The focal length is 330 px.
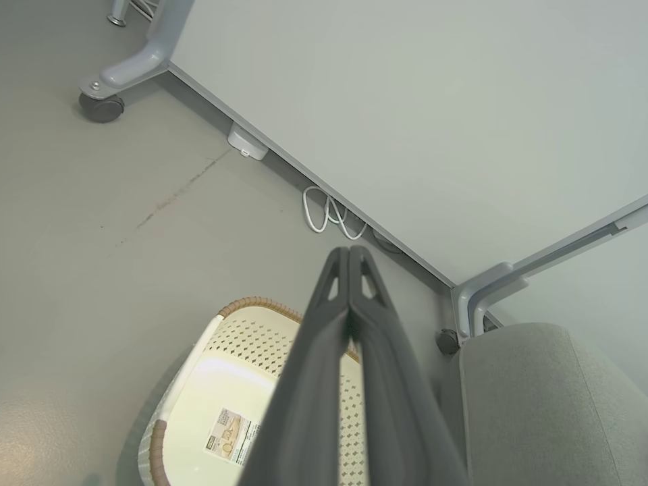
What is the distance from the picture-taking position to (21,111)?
21.61 inches

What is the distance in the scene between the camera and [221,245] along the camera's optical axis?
639 mm

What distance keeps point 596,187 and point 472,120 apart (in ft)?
1.070

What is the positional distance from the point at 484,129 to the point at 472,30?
18.7 centimetres

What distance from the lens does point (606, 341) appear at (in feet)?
3.098

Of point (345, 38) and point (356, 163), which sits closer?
point (345, 38)

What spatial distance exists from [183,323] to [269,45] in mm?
525

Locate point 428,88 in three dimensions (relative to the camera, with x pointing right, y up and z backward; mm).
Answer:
(202, 301, -610)

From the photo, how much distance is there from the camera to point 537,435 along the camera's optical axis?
483mm

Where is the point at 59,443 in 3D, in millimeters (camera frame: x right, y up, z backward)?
(-291, -221, -382)

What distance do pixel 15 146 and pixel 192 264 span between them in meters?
0.309

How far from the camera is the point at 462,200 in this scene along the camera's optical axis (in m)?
0.756

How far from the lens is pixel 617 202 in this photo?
2.183 ft

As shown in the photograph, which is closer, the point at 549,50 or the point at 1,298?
the point at 1,298

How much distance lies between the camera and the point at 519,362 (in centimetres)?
58.4

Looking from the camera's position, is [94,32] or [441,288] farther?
[441,288]

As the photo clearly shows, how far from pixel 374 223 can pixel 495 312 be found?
510mm

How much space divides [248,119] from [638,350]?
133.3 centimetres

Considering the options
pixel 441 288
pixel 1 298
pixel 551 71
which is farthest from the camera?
pixel 441 288

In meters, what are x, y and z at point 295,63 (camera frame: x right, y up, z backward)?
(-0.054, 0.354, -0.641)

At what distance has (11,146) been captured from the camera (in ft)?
1.685

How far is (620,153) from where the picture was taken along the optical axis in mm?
597

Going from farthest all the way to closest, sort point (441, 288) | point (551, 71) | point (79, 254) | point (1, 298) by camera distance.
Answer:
point (441, 288) > point (551, 71) > point (79, 254) > point (1, 298)
